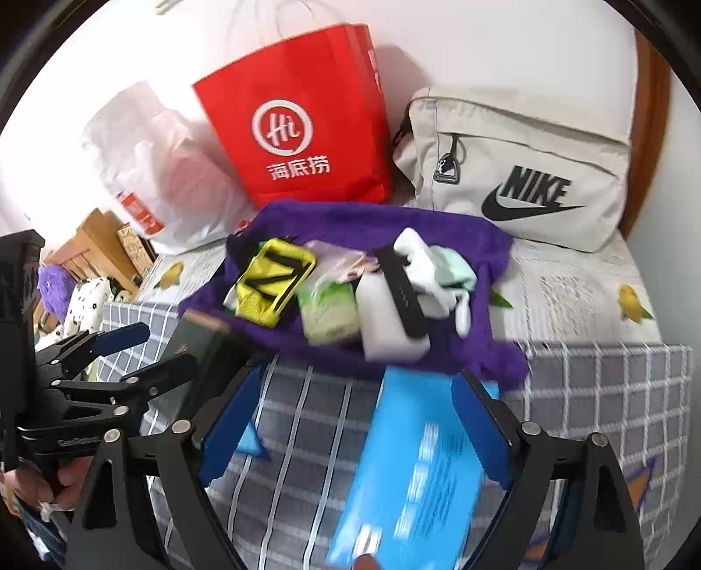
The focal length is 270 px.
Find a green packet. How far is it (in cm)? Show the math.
Position in the image: (327, 307)
Edge pixels: (301, 317), (356, 307)
Apparent span = sqrt((356 - 301)**2 + (317 - 307)**2) = 56 px
Physical span ~ 5.7 cm
Distance = focal length * physical span / apparent span = 270 * 5.7 / 56 = 27.5 cm
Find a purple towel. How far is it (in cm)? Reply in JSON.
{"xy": [349, 224], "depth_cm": 36.7}
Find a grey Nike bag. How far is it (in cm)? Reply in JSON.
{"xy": [519, 161], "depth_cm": 24.1}
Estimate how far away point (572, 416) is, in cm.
17.3
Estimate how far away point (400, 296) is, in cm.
23.9
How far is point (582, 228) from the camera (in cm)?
25.1
